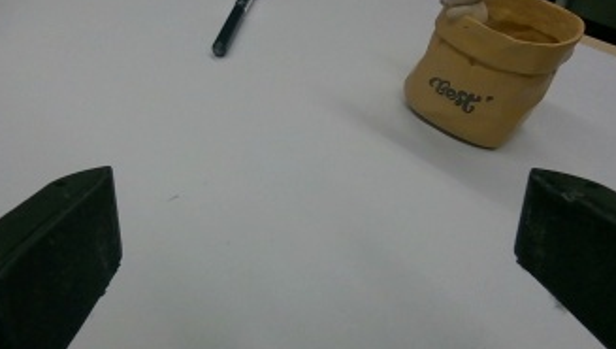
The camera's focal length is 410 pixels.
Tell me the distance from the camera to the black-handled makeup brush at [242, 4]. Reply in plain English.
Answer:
Looking through the camera, the black-handled makeup brush at [242, 4] is about 37.4 cm away.
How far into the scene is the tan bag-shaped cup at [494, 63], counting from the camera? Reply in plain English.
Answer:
The distance between the lens and the tan bag-shaped cup at [494, 63] is 23.2 cm.
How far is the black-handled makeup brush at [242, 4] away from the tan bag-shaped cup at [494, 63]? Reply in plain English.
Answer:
A straight line from the black-handled makeup brush at [242, 4] to the tan bag-shaped cup at [494, 63] would be 23.9 cm long.
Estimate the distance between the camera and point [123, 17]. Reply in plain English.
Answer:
The camera sees point [123, 17] at a depth of 35.3 cm.
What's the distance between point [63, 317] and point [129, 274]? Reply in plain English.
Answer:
The segment joining point [63, 317] and point [129, 274] has a length of 12.7 cm.
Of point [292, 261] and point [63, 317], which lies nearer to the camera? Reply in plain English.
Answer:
Point [292, 261] and point [63, 317] differ in depth, and the closer of them is point [63, 317].
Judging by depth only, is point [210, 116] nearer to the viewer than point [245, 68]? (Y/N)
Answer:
Y.
